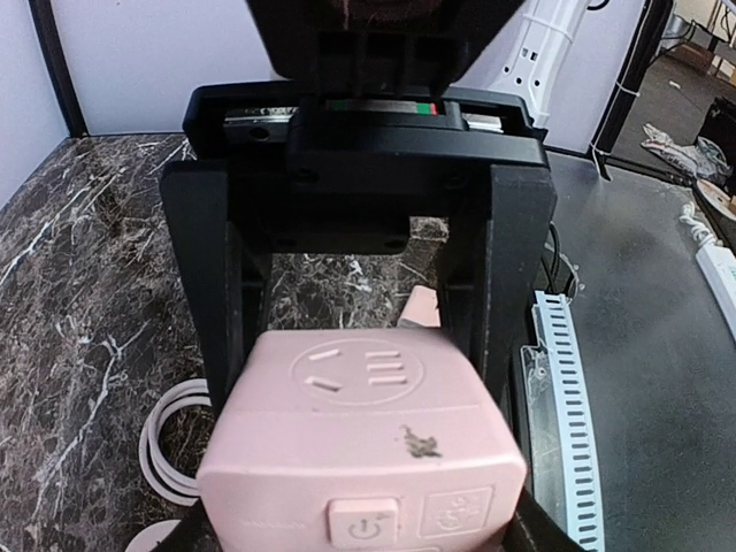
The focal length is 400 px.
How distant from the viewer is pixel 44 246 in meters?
0.411

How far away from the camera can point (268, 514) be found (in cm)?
6.1

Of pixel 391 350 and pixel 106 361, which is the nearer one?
pixel 391 350

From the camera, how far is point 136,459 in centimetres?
27.0

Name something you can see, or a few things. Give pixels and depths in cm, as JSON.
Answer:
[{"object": "cube", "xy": [362, 450], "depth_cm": 6.4}]

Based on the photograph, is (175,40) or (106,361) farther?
(175,40)

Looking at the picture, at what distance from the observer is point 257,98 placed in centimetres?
10.0

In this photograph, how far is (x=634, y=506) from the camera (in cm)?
25.4

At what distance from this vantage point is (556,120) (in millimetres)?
582

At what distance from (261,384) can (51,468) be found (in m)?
0.335

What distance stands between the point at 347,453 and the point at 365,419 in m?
0.010

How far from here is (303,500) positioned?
0.060 metres

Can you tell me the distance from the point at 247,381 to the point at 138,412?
0.287m

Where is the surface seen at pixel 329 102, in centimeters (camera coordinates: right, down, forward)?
(-0.8, -4.7, 9.9)

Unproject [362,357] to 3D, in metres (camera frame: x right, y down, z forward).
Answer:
(0.001, 0.019, 0.096)

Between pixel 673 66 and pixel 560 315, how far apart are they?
726.6 cm

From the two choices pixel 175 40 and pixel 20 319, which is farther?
pixel 175 40

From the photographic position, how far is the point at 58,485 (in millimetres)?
240
